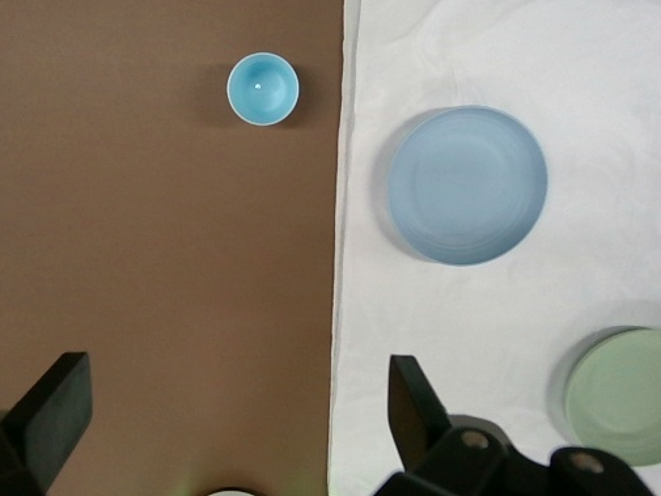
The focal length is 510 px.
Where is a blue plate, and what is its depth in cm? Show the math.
Pixel: (469, 168)
Edge pixels: (409, 242), (524, 127)
Apparent size = sqrt((524 - 409)**2 + (242 - 127)**2) = 163 px
Physical size ~ 20.0 cm
Depth = focal length * physical size / apparent size = 510 * 20.0 / 163 = 62.6 cm
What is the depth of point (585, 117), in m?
0.621
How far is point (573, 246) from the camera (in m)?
0.651
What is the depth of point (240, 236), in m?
0.659
